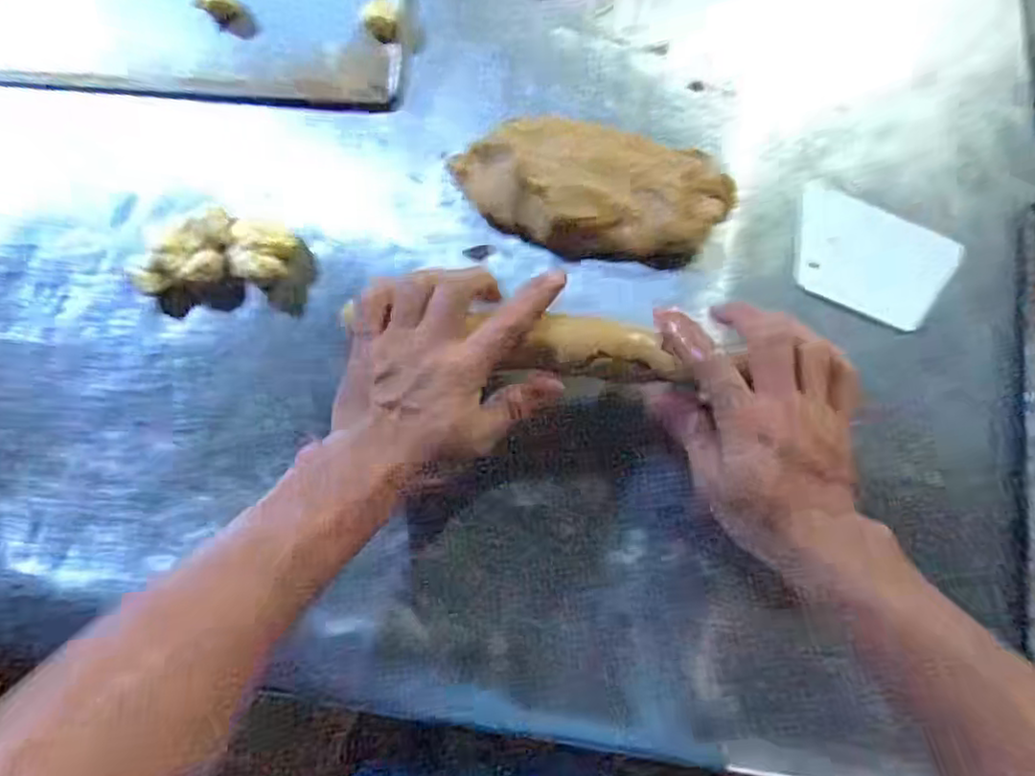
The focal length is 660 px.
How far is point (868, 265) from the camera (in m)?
0.475
